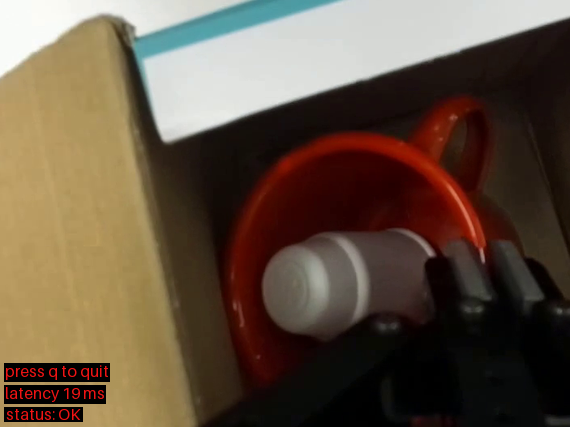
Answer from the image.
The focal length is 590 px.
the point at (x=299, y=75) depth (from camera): 15.2 cm
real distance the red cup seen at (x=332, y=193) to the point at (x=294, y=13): 7.7 cm
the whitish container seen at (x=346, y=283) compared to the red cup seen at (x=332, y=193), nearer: the whitish container
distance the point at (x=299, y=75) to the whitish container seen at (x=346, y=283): 5.7 cm
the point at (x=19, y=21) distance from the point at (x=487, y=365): 34.6 cm
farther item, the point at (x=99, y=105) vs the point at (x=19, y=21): the point at (x=19, y=21)
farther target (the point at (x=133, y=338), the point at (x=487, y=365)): the point at (x=133, y=338)
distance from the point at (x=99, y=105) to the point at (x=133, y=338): 6.1 cm
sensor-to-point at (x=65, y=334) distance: 16.6 cm
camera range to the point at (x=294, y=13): 15.5 cm
